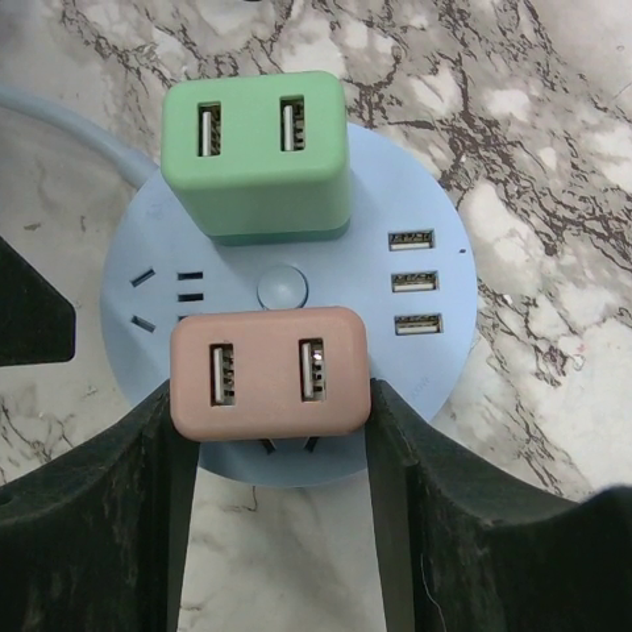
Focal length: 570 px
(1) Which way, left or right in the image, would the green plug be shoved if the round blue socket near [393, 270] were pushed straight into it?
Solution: left
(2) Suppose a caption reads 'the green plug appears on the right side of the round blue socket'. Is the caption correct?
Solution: no
